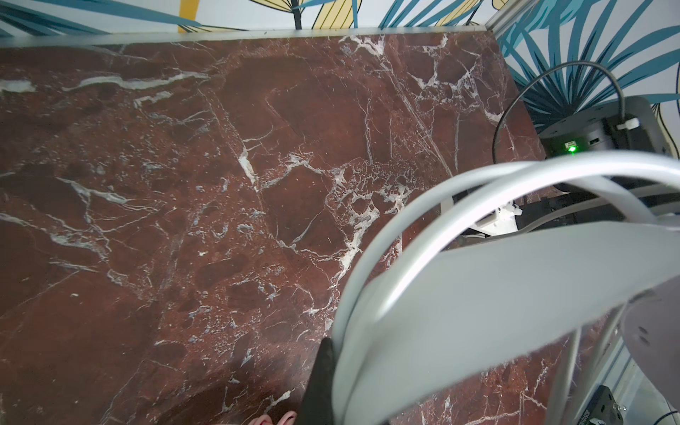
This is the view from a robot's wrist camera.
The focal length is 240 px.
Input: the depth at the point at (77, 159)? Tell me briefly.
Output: In camera coordinates, the point at (77, 159) has a depth of 22.9 centimeters.
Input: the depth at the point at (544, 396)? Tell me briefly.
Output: In camera coordinates, the point at (544, 396) has a depth of 40.4 centimeters.
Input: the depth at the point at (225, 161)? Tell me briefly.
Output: In camera coordinates, the point at (225, 161) has a depth of 28.0 centimeters.
